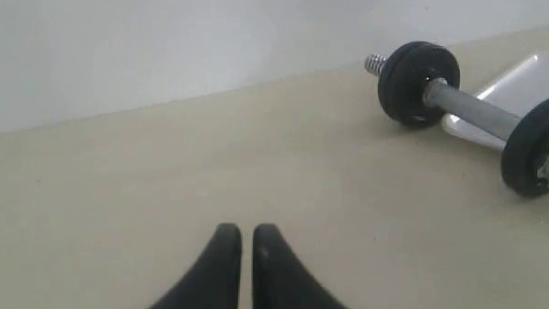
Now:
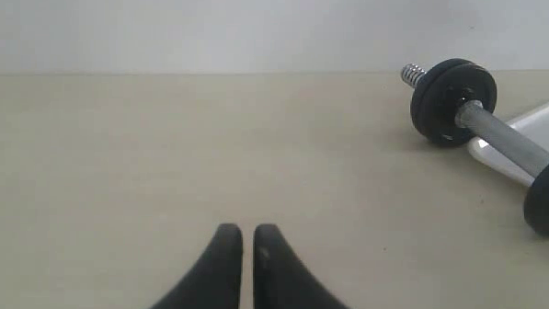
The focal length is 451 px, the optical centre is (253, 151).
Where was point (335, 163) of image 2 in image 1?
[314, 162]
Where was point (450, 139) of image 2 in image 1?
[421, 119]
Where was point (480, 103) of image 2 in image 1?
[444, 80]
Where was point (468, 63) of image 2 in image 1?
[426, 44]
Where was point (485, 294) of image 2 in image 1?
[478, 265]
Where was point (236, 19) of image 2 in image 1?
[196, 38]
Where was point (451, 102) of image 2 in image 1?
[415, 84]
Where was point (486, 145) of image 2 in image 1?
[457, 120]
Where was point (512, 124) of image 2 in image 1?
[478, 95]
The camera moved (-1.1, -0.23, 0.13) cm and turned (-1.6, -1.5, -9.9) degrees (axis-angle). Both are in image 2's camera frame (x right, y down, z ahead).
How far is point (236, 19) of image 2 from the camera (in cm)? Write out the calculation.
Match in image 1: (196, 38)
Lens distortion: small
Corrected for the turn = (196, 38) rotated by (1.6, 1.5, 9.9) degrees = (229, 18)
Parallax in x = 229 - 236 = -7 px, too small to triangulate
Depth ≈ 63.6 cm
